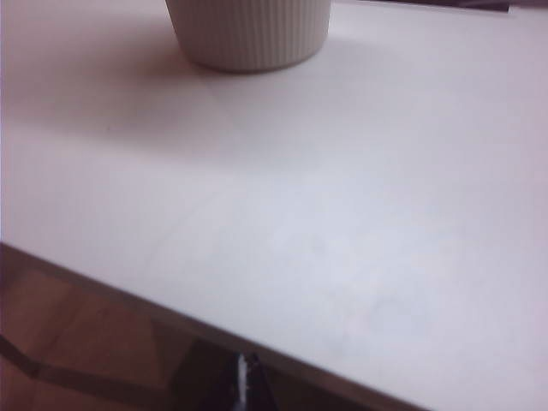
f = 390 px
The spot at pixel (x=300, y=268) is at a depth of 251 millimeters.
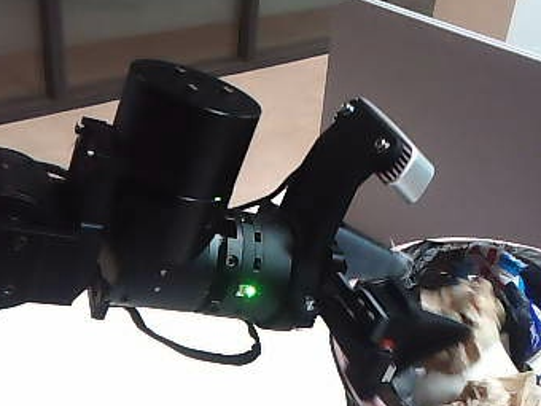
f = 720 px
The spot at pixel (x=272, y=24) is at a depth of 3873 millimeters.
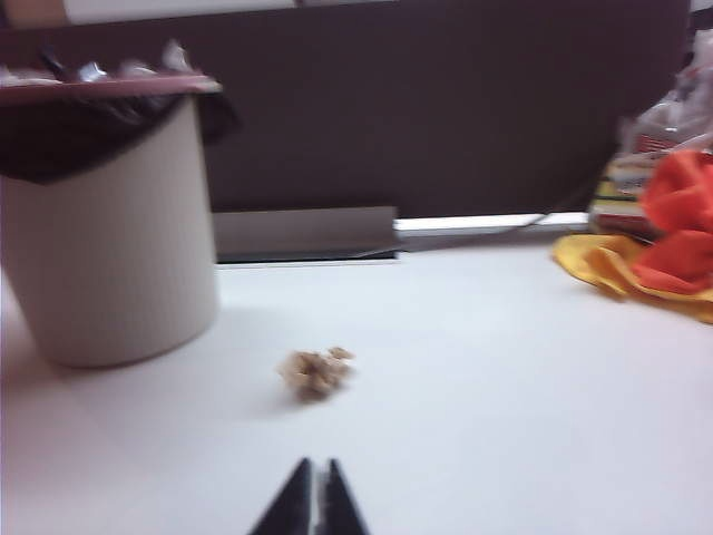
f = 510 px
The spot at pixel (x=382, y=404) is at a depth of 420 millimeters.
